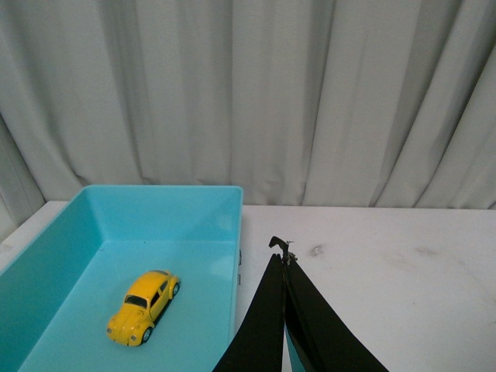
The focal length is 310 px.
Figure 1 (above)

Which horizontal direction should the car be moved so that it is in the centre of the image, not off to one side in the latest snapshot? right
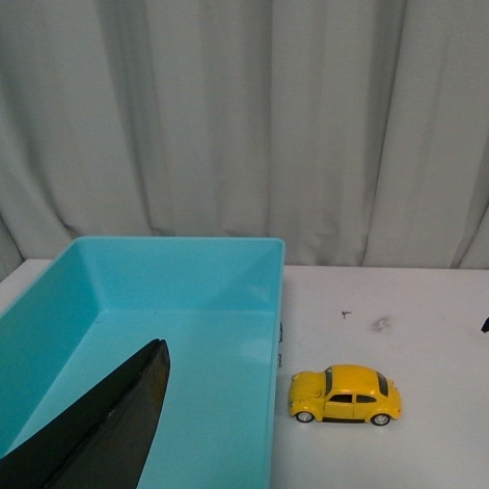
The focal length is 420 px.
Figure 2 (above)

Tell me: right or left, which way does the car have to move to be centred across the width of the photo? left
